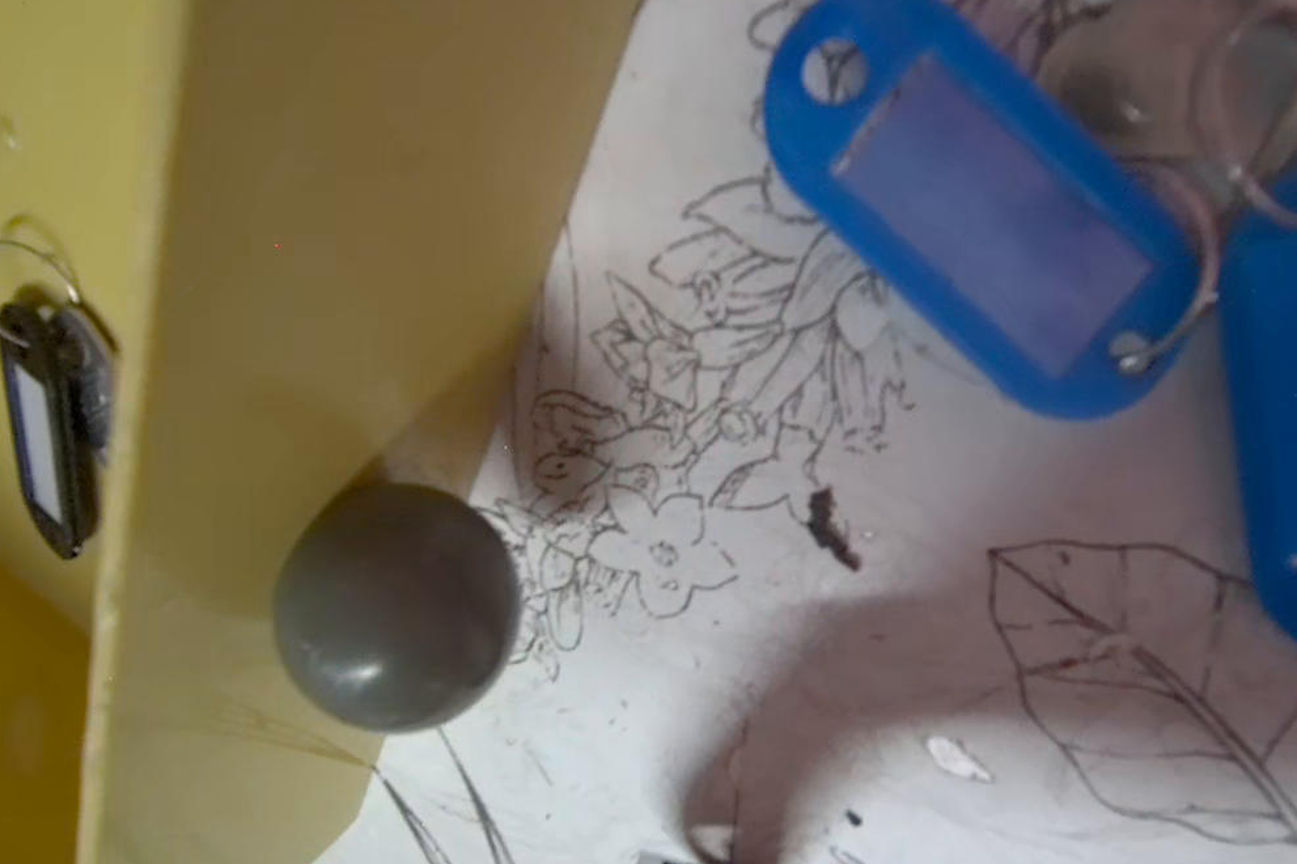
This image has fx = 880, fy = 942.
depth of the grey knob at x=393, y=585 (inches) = 4
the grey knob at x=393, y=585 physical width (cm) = 3
